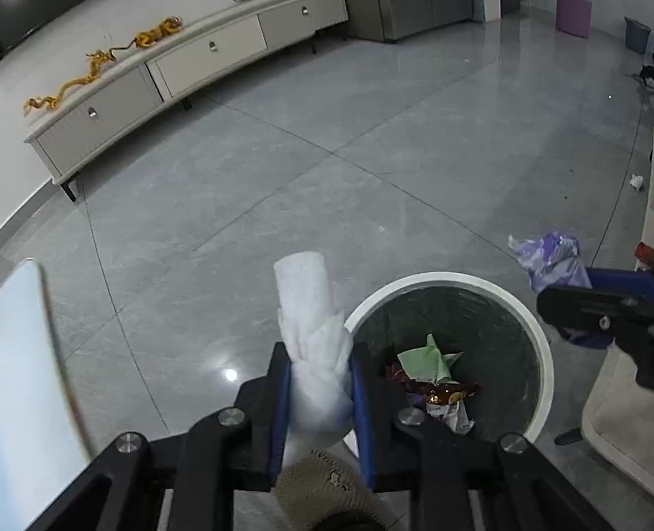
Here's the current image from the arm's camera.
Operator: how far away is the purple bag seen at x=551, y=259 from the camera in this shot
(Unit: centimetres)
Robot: 12.6 centimetres
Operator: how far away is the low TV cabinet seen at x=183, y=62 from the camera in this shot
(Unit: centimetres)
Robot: 123.7 centimetres
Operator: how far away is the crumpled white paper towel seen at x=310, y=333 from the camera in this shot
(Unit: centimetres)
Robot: 10.9 centimetres
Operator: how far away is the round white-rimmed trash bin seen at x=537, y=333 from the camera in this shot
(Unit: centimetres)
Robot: 31.8 centimetres
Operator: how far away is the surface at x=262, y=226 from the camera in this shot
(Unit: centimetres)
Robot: 86.4 centimetres
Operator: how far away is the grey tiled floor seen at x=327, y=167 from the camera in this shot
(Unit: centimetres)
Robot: 97.4 centimetres
